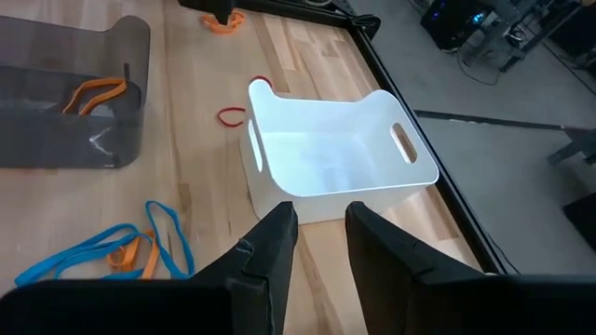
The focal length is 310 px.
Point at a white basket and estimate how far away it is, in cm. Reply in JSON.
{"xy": [323, 159], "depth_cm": 38.6}
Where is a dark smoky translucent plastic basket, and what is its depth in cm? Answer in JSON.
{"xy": [54, 56], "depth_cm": 31.7}
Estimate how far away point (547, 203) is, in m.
2.134
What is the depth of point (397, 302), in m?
0.068
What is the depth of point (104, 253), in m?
0.242
